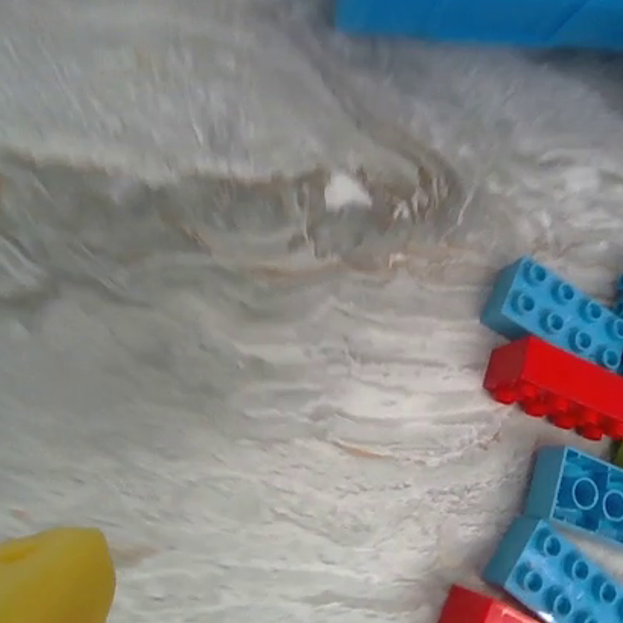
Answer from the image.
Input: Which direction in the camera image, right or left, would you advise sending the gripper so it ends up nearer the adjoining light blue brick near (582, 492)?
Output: right
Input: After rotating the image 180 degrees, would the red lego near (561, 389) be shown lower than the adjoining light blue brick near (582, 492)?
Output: yes
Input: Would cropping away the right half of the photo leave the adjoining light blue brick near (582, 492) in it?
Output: no
